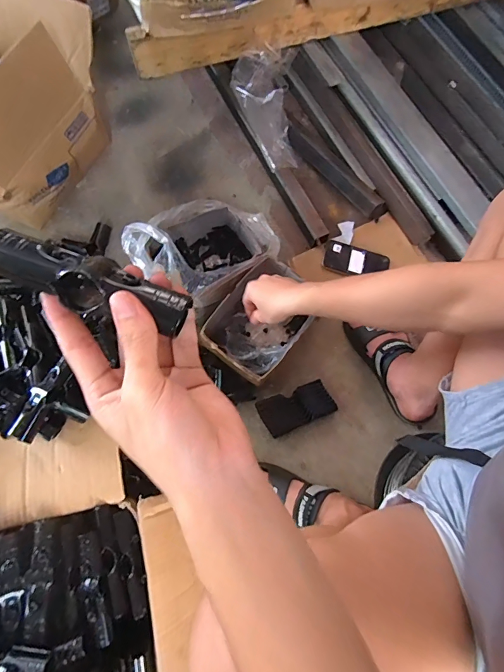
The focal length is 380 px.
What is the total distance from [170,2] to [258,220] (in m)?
0.447

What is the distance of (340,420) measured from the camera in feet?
2.437

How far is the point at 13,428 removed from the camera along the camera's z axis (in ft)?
1.727

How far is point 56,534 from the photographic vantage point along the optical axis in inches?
20.92

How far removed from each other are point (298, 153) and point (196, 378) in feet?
2.569

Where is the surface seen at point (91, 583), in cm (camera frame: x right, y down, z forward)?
(-20.4, 31.4, 51.4)

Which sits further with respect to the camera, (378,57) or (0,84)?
(378,57)

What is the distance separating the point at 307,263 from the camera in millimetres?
807

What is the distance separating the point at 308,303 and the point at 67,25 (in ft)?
2.278

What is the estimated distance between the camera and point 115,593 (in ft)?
1.699

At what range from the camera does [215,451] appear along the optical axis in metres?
0.231

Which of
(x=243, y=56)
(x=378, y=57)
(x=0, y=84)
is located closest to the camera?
(x=0, y=84)

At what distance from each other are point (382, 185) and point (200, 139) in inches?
17.86

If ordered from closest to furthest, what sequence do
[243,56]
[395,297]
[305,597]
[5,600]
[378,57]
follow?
[305,597] → [395,297] → [5,600] → [243,56] → [378,57]

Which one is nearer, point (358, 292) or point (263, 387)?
point (358, 292)

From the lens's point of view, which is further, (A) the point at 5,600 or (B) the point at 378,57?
(B) the point at 378,57

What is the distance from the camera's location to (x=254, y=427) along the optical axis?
726mm

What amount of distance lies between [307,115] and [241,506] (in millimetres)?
990

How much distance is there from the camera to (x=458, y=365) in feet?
1.789

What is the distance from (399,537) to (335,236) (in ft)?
1.972

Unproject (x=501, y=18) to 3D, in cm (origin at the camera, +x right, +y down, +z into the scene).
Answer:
(68.9, -87.5, 98.7)

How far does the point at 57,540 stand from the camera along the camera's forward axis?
529 millimetres

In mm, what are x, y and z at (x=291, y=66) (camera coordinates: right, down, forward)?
(102, -696, 942)
